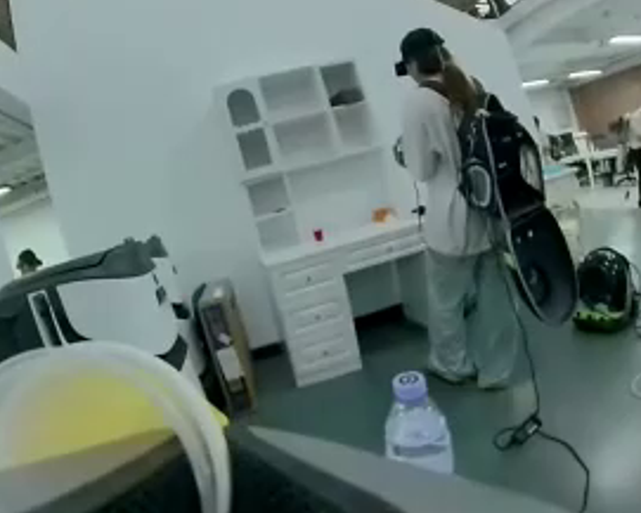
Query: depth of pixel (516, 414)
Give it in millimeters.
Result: Around 1443 mm
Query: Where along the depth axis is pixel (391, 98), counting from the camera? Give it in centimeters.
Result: Around 254.6 cm
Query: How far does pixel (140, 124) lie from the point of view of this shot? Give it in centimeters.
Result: Around 209.3 cm
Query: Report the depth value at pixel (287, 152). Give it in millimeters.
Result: Around 2270 mm
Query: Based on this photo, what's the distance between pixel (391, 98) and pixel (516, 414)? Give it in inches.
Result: Around 83.9 in
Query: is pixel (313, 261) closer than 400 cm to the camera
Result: Yes
